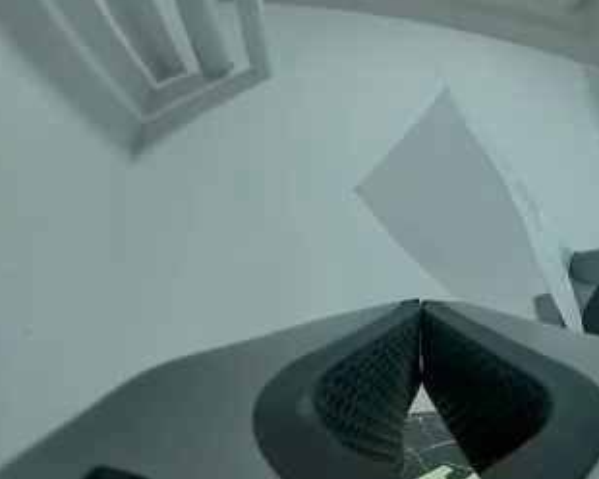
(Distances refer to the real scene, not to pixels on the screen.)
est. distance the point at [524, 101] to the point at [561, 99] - 28.3 cm
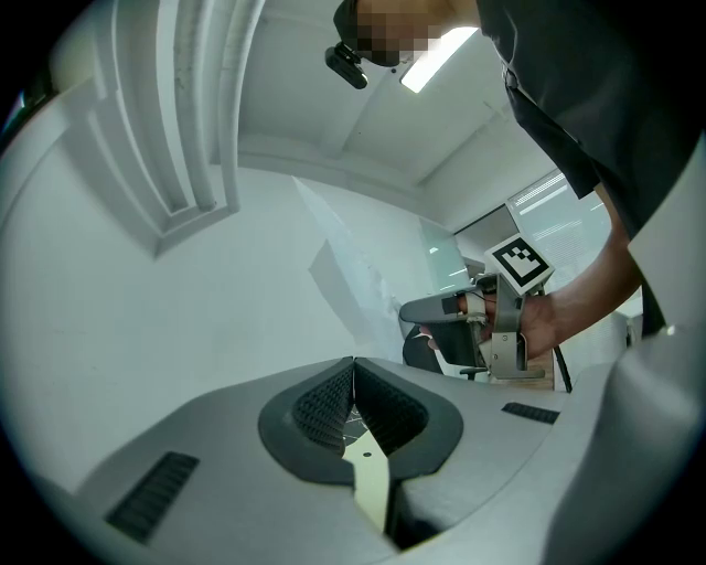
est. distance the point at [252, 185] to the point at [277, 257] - 66.2 cm
